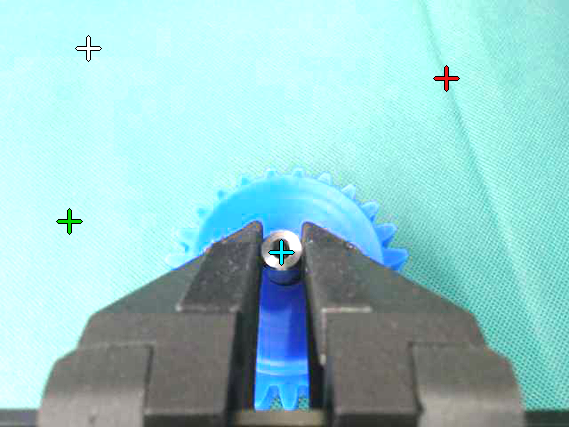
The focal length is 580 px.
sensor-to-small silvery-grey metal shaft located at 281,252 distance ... 0.149 metres
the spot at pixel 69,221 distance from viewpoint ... 0.225 metres
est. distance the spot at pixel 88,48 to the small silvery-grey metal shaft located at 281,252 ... 0.164 metres
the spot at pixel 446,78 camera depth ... 0.249 metres
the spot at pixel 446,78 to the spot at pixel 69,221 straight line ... 0.167 metres
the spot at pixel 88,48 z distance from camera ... 0.258 metres
